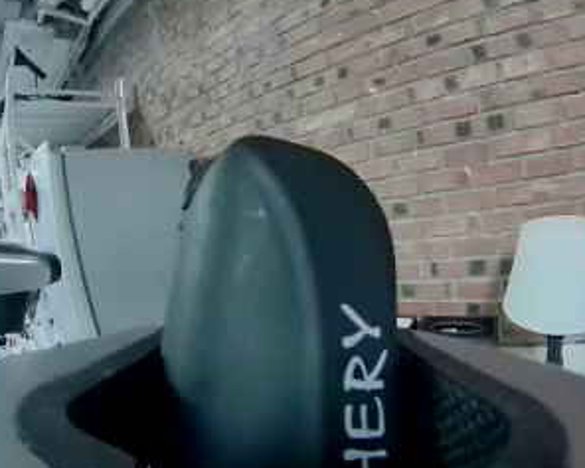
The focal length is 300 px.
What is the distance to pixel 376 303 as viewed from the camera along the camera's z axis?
8.8 centimetres

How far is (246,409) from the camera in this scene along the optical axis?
72mm

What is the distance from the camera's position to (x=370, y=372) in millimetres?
80

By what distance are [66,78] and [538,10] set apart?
3.04 metres

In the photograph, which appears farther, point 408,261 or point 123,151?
point 123,151

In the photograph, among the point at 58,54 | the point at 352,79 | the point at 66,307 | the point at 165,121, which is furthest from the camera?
the point at 58,54

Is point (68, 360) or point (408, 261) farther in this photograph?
point (408, 261)

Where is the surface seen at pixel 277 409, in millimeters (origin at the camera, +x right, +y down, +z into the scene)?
(-4, 45, 72)

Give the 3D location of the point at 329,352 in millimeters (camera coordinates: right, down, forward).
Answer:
(9, 30, 75)

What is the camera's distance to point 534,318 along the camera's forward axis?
456 millimetres

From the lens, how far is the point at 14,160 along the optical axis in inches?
40.11

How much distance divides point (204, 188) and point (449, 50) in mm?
800

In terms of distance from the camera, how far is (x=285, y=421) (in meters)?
0.07

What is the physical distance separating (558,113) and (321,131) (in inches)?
25.28

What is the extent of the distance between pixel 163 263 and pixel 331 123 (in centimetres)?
78.8

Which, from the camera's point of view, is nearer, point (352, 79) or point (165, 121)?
point (352, 79)

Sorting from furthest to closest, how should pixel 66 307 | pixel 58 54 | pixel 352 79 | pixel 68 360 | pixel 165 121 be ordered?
pixel 58 54
pixel 165 121
pixel 66 307
pixel 352 79
pixel 68 360

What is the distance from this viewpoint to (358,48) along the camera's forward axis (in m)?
0.74

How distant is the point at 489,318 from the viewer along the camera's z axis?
2.317 feet

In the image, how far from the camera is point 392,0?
2.114ft

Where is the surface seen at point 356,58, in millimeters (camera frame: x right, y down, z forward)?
(188, -500, 751)

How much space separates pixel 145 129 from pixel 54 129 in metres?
0.70

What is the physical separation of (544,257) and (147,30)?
75.58 inches
